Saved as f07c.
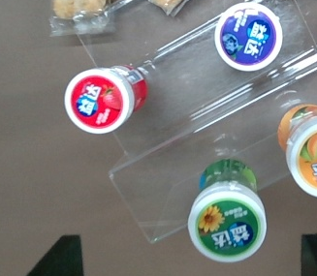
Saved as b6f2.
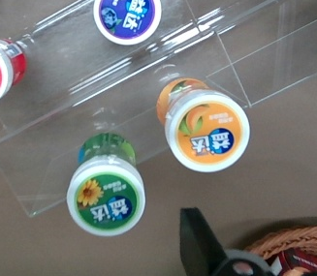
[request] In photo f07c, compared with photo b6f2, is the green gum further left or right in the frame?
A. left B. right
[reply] B
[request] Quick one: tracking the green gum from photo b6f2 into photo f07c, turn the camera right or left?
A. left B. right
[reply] B
